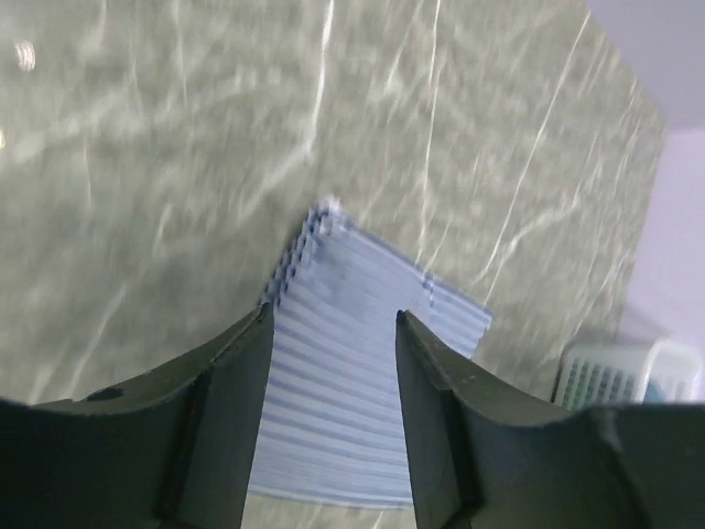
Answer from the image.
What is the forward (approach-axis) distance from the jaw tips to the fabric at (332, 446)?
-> 0.022 meters.
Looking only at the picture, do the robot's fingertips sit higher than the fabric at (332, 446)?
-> Yes.
